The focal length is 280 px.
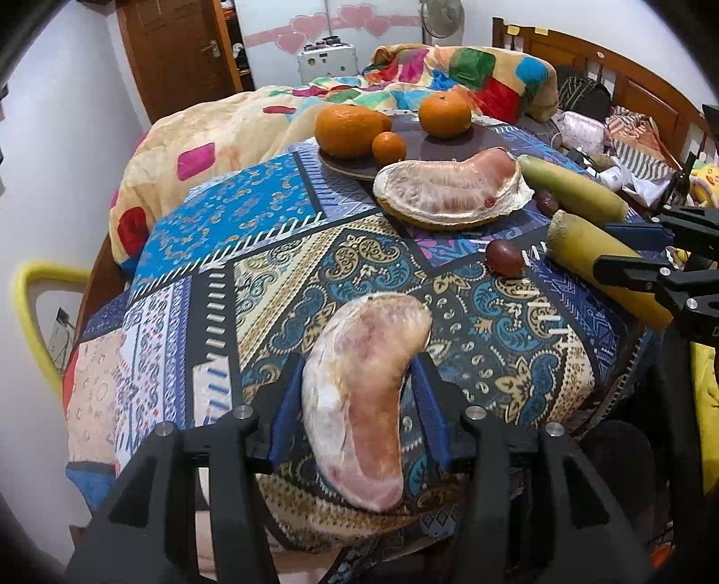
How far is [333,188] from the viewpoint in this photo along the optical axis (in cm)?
23.8

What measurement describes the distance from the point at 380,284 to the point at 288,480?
0.117 meters

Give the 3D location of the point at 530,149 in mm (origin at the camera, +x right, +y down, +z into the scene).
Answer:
(213, -175, 265)

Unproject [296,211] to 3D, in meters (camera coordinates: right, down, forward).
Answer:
(-0.054, -0.066, 0.224)

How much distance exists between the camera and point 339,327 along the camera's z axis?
0.392 ft

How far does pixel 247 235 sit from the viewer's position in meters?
0.213

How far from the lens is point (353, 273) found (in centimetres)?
17.1

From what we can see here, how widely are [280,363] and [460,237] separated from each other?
0.456 feet

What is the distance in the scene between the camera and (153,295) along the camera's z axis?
0.187m

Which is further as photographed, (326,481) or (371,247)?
(371,247)

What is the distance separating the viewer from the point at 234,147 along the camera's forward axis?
1.484 ft

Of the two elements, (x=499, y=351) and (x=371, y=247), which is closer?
(x=499, y=351)

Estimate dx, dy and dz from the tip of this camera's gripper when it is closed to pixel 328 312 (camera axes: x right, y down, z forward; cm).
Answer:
(-1.8, -2.2, 2.5)

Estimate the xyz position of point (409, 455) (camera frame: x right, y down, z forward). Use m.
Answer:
(0.020, 0.069, 0.098)

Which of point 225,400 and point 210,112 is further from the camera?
point 210,112

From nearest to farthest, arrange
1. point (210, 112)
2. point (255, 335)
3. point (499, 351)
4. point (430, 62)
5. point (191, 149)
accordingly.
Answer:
point (499, 351)
point (255, 335)
point (191, 149)
point (210, 112)
point (430, 62)

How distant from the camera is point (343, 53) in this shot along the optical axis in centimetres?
121.7

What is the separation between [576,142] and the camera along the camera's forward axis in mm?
638

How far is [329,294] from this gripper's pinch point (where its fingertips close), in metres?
0.049

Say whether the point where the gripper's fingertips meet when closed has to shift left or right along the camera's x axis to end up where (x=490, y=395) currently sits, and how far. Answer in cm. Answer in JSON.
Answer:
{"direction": "right", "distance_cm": 5.9}

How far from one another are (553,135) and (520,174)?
29.02 inches

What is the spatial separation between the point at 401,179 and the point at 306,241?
8.1 centimetres

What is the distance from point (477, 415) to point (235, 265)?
0.184 metres

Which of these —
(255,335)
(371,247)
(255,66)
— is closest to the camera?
(255,335)

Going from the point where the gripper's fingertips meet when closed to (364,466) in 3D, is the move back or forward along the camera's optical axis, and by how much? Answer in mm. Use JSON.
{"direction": "back", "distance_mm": 46}

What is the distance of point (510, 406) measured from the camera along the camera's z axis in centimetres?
10.3
